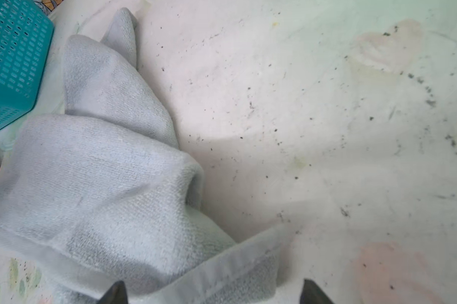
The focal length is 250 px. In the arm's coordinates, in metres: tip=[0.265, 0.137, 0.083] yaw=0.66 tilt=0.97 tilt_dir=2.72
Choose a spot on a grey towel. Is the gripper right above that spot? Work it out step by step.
Grey towel: pixel (100, 184)
Where the gripper would land: (272, 279)
Error right in the image ≈ -0.144 m
Error up in the image ≈ 0.065 m
Image right, in the arm's axes = (cos(yaw), sin(yaw)) = (cos(0.66), sin(0.66)) = (0.790, 0.613)
Image up, in the arm's axes = (-sin(yaw), cos(yaw)) = (-0.613, 0.790)
Move = error right · image right + error up · image up = -0.144 · (0.790, 0.613) + 0.065 · (-0.613, 0.790) = (-0.154, -0.037) m
New position = tip + move = (0.265, 0.137) + (-0.154, -0.037) = (0.111, 0.100) m
Distance to move = √((-0.154)² + (-0.037)²) = 0.158 m
Lined up (within 0.02 m)? 0.158 ≥ 0.02, so no
